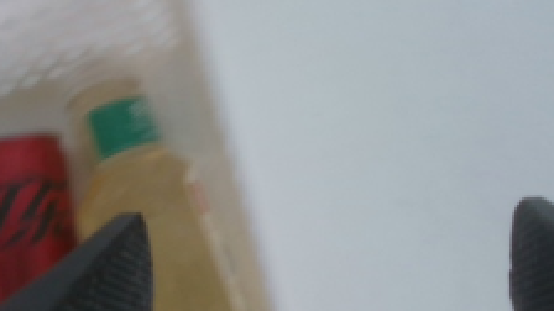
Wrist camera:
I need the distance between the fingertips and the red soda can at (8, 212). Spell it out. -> two hundred twenty millimetres
